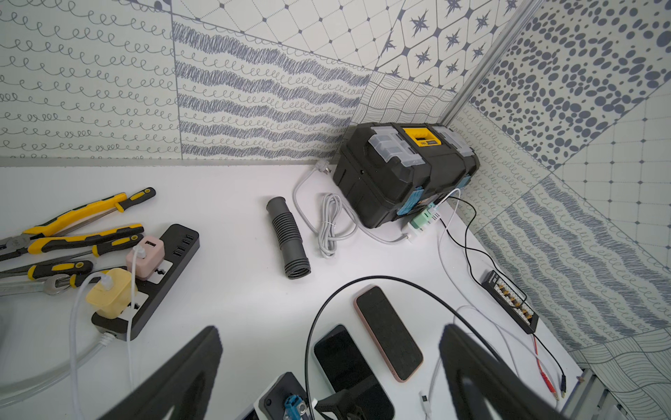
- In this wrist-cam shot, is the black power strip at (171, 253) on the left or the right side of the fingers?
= left
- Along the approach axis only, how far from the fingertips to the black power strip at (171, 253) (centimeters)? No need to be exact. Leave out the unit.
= 24
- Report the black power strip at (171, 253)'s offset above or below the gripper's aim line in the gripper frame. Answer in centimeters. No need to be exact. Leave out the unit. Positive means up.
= -14
